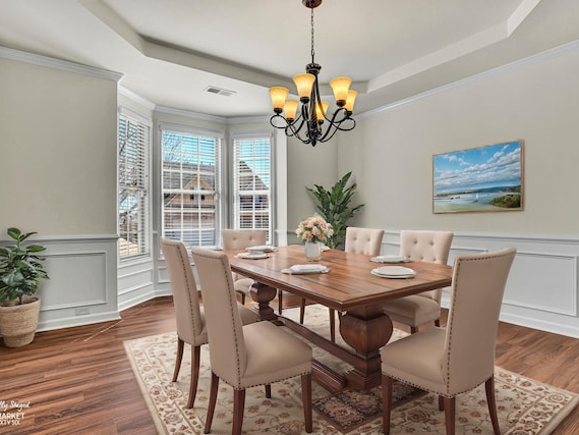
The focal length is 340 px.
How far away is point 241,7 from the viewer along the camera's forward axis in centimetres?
285

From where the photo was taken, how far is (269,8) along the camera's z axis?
2863 millimetres

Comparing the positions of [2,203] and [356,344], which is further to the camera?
[2,203]

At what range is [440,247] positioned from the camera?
2.82 m

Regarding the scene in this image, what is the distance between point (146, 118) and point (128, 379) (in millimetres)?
3537

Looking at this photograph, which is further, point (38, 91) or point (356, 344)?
point (38, 91)

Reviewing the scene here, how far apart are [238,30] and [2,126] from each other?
7.90ft

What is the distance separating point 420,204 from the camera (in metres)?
4.61

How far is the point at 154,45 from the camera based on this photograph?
135 inches

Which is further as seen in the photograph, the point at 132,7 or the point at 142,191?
the point at 142,191

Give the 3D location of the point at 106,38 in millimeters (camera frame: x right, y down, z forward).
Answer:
(-1615, -1579, 3015)

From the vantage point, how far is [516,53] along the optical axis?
341cm

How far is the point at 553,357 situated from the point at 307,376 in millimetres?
2298

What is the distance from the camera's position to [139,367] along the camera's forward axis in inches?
104

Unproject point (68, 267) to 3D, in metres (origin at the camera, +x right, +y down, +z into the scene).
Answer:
(-2.30, 0.52, 3.55)

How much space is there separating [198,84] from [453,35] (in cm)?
278

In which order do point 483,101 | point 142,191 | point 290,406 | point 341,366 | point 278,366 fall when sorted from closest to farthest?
1. point 278,366
2. point 290,406
3. point 341,366
4. point 483,101
5. point 142,191

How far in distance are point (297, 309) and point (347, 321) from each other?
210 centimetres

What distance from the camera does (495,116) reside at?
12.6 ft

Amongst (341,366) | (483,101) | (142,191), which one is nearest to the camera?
(341,366)

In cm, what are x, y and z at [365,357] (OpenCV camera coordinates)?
(50, 91, 223)

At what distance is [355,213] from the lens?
5.51 meters

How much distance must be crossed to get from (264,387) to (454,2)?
10.9 ft
